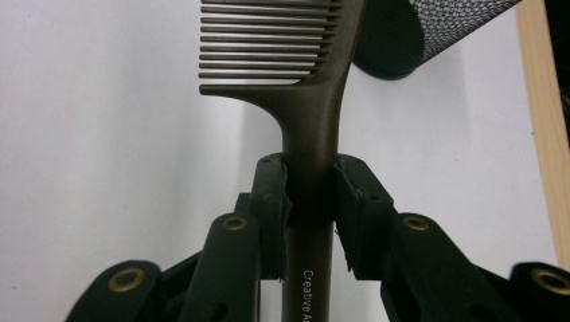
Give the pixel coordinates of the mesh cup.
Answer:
[430,31]

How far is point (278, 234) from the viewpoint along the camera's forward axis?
7.3 cm

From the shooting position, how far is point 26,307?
0.120 meters

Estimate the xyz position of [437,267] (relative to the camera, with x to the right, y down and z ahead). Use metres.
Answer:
(0.029, 0.021, 0.055)

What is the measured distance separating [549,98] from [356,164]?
0.362 metres

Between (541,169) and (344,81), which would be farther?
(541,169)

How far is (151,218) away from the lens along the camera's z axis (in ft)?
0.470

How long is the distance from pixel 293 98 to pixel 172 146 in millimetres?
91

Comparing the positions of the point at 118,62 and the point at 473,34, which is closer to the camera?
the point at 118,62

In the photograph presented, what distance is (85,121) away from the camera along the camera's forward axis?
14.2 cm

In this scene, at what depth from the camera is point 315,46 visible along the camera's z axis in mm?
88

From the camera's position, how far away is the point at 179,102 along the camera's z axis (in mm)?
160

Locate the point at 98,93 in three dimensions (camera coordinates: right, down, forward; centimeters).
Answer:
(-9.4, -3.4, 14.6)

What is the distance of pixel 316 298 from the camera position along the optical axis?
0.315 ft

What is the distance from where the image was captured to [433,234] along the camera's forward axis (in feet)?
0.215

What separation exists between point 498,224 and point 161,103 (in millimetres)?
255

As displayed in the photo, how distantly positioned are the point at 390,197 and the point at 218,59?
2.44 inches
